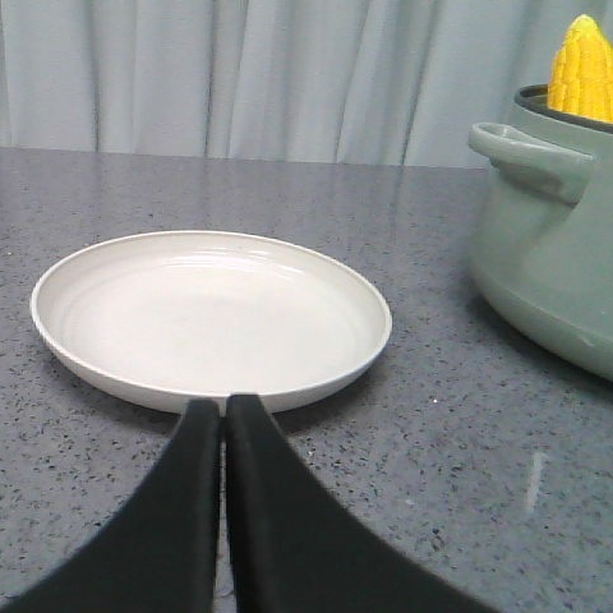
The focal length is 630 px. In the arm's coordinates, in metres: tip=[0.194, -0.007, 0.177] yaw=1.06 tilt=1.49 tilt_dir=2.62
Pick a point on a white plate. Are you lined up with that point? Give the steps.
White plate: pixel (164, 318)
Where the gripper would land if lowered vertically: below the picture
Offset right in the picture ≈ -0.021 m
Offset up in the picture ≈ 0.228 m
Picture right, in the arm's axes = (cos(yaw), sin(yaw)) = (cos(1.06), sin(1.06)) = (0.489, 0.872)
Picture up, in the arm's axes = (-sin(yaw), cos(yaw)) = (-0.872, 0.489)
Move = offset right × picture right + offset up × picture up = -0.021 × (0.489, 0.872) + 0.228 × (-0.872, 0.489) = (-0.209, 0.093) m
Goal = tip + move = (0.194, -0.007) + (-0.209, 0.093) = (-0.015, 0.086) m
Distance to move = √((-0.209)² + 0.093²) = 0.229 m
Lined up (within 0.02 m)? 0.229 ≥ 0.02, so no
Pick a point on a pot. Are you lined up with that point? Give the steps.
Pot: pixel (558, 236)
Where the gripper would land if lowered vertically: below the picture
Offset right in the picture ≈ 0.180 m
Offset up in the picture ≈ 0.204 m
Picture right, in the arm's axes = (cos(yaw), sin(yaw)) = (cos(1.06), sin(1.06)) = (0.489, 0.872)
Picture up, in the arm's axes = (-sin(yaw), cos(yaw)) = (-0.872, 0.489)
Move = offset right × picture right + offset up × picture up = 0.180 × (0.489, 0.872) + 0.204 × (-0.872, 0.489) = (-0.090, 0.257) m
Goal = tip + move = (0.194, -0.007) + (-0.090, 0.257) = (0.104, 0.250) m
Distance to move = √((-0.090)² + 0.257²) = 0.272 m
Lined up (within 0.02 m)? 0.272 ≥ 0.02, so no
